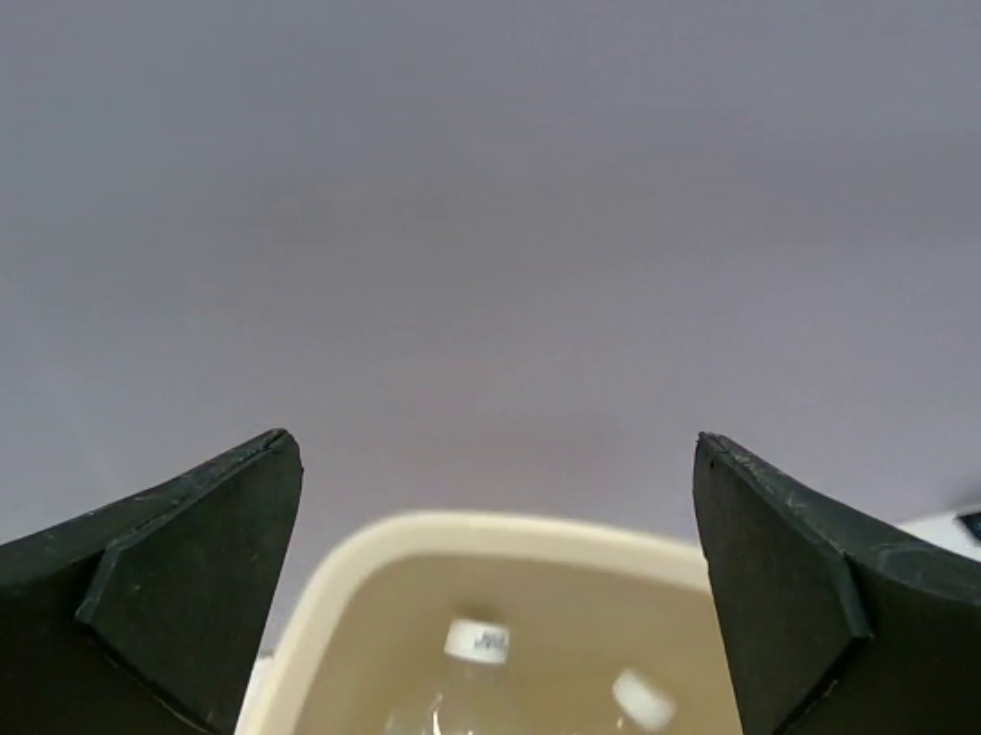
Project the fingertip-to-bin at <595, 602> vector onto the approach axis: how long is it? (in cm) Tell me briefly. -> 3.1 cm ahead.
Is the bin at <595, 602> on the gripper's right or left side? Tell me briefly. -> The bin at <595, 602>? right.
